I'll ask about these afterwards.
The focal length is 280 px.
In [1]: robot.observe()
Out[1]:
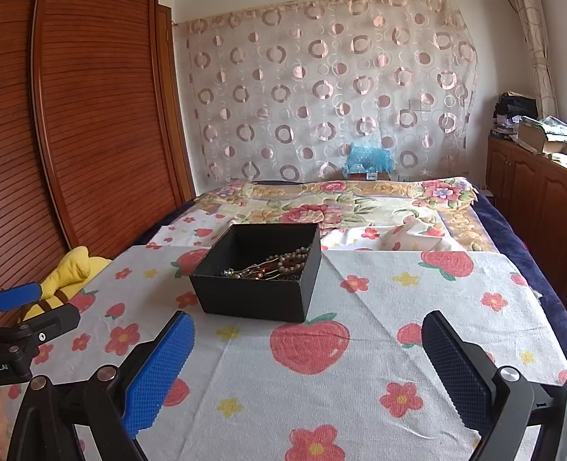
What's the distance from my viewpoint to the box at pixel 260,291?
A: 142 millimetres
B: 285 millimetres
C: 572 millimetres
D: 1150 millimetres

B

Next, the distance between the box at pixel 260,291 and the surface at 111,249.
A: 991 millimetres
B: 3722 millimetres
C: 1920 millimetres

A

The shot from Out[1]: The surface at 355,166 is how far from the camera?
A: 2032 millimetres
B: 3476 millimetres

A

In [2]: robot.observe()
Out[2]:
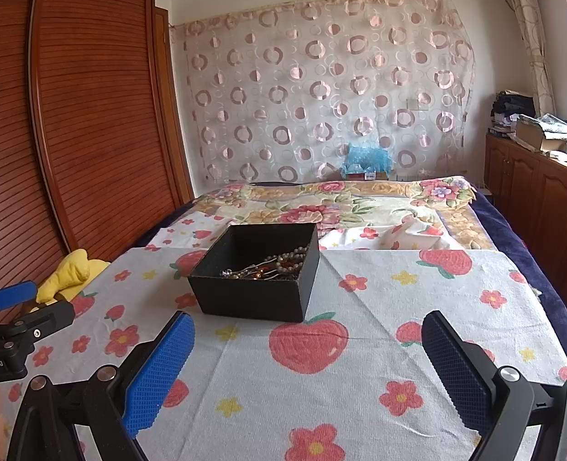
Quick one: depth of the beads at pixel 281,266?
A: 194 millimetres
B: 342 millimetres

B

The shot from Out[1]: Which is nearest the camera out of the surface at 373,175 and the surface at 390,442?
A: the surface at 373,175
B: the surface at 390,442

B

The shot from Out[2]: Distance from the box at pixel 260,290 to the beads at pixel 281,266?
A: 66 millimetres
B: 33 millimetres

A

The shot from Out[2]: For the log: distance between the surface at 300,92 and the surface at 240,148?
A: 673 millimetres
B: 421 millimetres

A

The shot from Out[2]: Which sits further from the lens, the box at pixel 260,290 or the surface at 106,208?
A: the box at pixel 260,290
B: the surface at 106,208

B

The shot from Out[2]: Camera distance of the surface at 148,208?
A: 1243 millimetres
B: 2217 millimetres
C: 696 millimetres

A

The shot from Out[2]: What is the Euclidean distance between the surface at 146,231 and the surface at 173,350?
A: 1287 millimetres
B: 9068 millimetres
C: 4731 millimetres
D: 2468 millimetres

A

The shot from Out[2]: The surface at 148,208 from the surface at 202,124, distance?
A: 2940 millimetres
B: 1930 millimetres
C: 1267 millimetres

C

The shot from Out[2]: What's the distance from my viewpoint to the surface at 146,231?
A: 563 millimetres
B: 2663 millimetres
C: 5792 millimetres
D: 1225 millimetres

D

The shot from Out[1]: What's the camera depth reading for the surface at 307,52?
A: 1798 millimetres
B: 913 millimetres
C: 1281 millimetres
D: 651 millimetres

A

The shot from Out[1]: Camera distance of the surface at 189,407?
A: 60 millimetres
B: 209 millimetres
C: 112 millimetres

B

